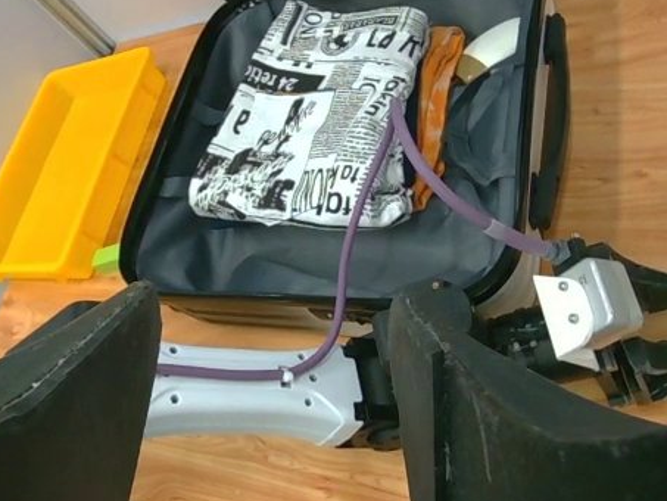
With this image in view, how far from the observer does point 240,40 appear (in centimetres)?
77.6

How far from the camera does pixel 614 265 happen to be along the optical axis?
364 mm

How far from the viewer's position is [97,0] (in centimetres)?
103.4

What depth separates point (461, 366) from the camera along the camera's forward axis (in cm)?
9.4

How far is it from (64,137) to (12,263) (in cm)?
27.0

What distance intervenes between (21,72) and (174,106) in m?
0.43

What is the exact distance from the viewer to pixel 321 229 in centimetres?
63.1

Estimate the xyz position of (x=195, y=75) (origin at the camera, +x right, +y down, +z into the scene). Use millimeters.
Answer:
(-167, -210, 745)

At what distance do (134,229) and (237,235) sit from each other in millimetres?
110

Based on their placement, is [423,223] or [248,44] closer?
[423,223]

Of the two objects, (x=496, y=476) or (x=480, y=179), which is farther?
(x=480, y=179)

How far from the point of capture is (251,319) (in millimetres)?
648

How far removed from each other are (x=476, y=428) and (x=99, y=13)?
116.1cm

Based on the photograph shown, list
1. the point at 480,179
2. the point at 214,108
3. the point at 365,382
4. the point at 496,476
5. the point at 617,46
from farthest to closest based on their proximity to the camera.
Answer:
the point at 214,108 > the point at 617,46 > the point at 480,179 > the point at 365,382 > the point at 496,476

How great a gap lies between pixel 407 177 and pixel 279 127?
6.10 inches

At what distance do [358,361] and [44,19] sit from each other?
89.4cm

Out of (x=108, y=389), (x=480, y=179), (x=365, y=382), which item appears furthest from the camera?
(x=480, y=179)

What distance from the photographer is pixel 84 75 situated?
3.315ft

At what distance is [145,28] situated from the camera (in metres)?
1.07

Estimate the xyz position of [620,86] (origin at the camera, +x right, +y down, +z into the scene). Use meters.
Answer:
(0.274, -0.157, 0.611)

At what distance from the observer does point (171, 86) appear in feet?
3.15

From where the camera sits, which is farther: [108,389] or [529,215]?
[529,215]

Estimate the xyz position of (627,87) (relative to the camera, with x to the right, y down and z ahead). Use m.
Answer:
(0.279, -0.155, 0.607)
